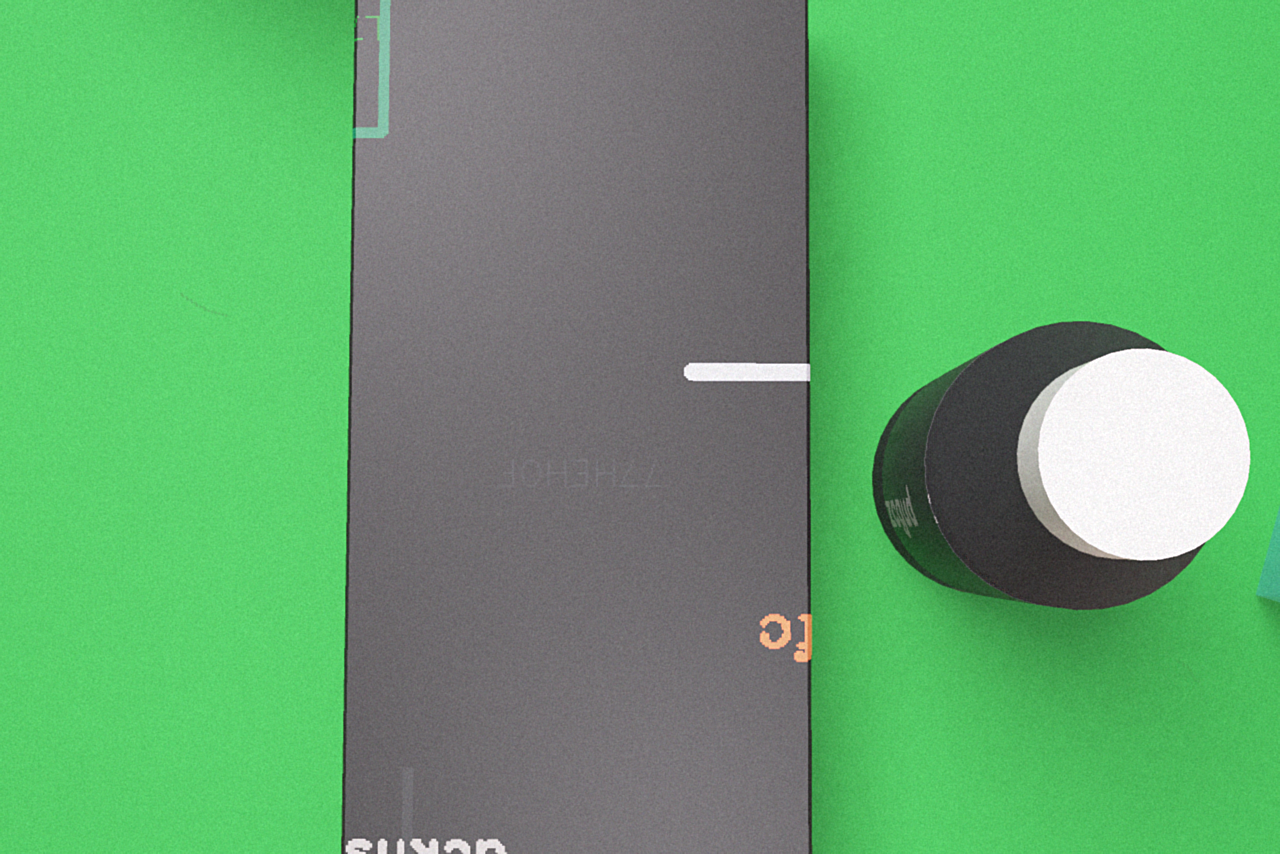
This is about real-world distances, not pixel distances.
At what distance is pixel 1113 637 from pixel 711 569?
0.094 m

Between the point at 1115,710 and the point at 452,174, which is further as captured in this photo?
the point at 1115,710

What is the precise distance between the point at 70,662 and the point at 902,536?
0.565 ft

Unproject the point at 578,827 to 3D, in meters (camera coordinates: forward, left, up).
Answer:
(0.291, 0.011, -0.073)

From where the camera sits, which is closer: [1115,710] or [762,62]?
[762,62]

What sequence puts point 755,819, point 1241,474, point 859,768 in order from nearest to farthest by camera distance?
point 1241,474
point 755,819
point 859,768

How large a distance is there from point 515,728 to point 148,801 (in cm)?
8.9

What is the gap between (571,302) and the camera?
0.298m

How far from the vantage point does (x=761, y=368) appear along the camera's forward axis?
0.297 meters

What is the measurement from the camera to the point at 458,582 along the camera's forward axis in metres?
0.295

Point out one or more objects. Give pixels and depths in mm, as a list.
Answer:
- bottle (1061, 468): 227 mm

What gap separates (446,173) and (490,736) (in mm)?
105

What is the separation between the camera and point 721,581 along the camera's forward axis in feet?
0.966

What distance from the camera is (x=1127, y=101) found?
33.8 cm

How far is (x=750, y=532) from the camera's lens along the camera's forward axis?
0.295 metres

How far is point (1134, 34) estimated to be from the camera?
33.9 cm

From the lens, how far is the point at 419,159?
300 mm

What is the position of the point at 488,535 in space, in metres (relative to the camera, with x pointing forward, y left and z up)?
(0.295, 0.028, -0.020)
